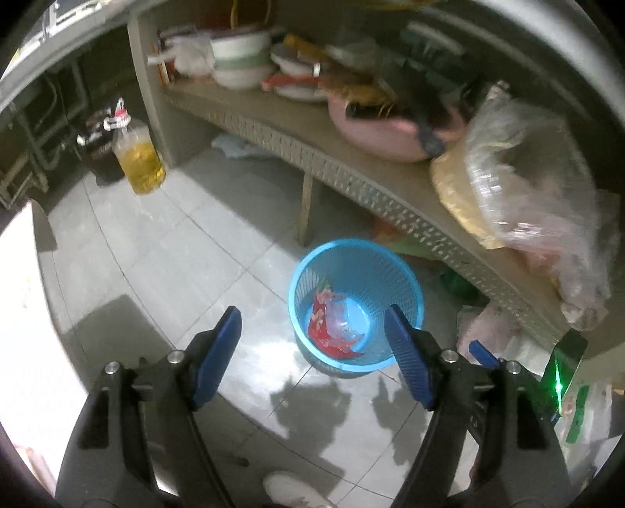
distant one of the point at (243, 351), the point at (354, 122): the point at (243, 351)
the point at (309, 209)–the point at (434, 162) distance: 29.9 centimeters
point-to-point distance the point at (171, 372)–the point at (387, 441): 63.0 centimeters
nearest to cam (the point at (365, 91)|the point at (171, 372)): the point at (171, 372)
the point at (434, 162) depth: 35.6 centimeters
measured depth of the point at (387, 441): 44.4 centimeters
the point at (309, 209) camera depth: 55.3 centimeters
the point at (354, 122) to the point at (365, 91) dist: 5.7 centimeters
